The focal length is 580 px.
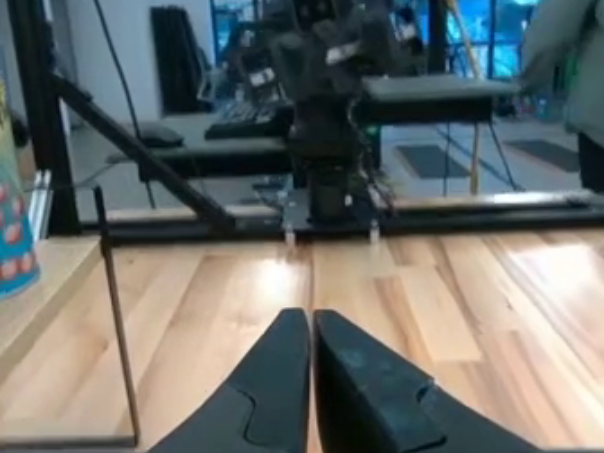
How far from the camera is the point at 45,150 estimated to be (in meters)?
0.74

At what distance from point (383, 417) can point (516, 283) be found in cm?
58.4

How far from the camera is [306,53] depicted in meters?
0.56

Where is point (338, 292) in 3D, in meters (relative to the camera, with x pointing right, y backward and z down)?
(0.037, -0.606, 0.068)

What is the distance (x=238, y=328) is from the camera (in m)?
0.54

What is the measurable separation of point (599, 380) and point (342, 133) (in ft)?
1.30

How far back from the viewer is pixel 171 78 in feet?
18.13

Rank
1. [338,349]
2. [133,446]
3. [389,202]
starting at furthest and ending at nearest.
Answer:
[389,202]
[133,446]
[338,349]

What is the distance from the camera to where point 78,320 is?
1.856 ft

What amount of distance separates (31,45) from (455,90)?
0.73 metres

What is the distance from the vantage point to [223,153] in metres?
1.10

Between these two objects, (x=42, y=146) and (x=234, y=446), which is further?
(x=42, y=146)

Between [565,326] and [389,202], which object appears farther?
[389,202]

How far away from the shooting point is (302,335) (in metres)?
0.09

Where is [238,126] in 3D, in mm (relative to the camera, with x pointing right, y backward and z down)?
(-132, -1183, -203)

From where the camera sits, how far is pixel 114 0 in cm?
537.1

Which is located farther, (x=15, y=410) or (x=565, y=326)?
(x=565, y=326)

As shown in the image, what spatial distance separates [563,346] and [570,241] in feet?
0.86

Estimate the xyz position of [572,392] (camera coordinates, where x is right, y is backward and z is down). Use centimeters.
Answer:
(19.4, -43.0, 12.0)

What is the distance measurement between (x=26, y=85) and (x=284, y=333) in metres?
0.73

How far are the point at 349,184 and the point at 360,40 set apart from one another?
21.9 cm

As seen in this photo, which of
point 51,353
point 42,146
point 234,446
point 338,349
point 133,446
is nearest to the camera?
point 234,446

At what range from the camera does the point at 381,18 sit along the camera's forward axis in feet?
1.86
